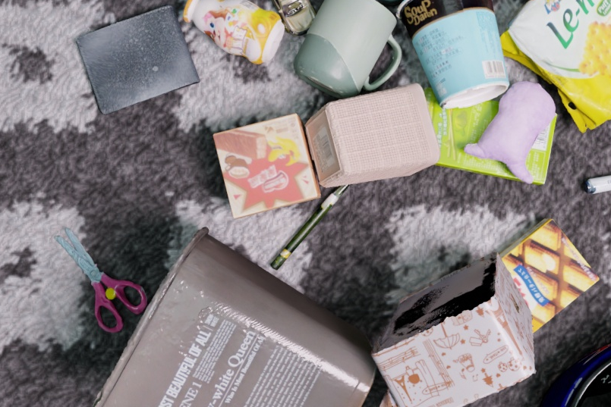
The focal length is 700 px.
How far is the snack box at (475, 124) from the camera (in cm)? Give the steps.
Edges: (428, 109), (554, 133)
Real size ~ 14.8 cm
Apparent size = sqrt((554 - 428)**2 + (133 - 109)**2) = 128 px
Distance = focal length * real size / apparent size = 700 * 14.8 / 128 = 80.9 cm
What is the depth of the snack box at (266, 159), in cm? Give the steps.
Edges: (222, 177), (310, 154)
Real size ~ 10.0 cm
Apparent size = sqrt((310 - 222)**2 + (177 - 154)**2) = 91 px
Distance = focal length * real size / apparent size = 700 * 10.0 / 91 = 76.9 cm
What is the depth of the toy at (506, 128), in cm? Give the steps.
Edges: (538, 83), (499, 161)
Real size ~ 9.7 cm
Apparent size = sqrt((538 - 499)**2 + (161 - 83)**2) = 87 px
Distance = focal length * real size / apparent size = 700 * 9.7 / 87 = 78.0 cm
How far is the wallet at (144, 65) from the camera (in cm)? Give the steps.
Edges: (87, 76), (186, 42)
Real size ~ 12.1 cm
Apparent size = sqrt((186 - 87)**2 + (76 - 42)**2) = 105 px
Distance = focal length * real size / apparent size = 700 * 12.1 / 105 = 80.7 cm
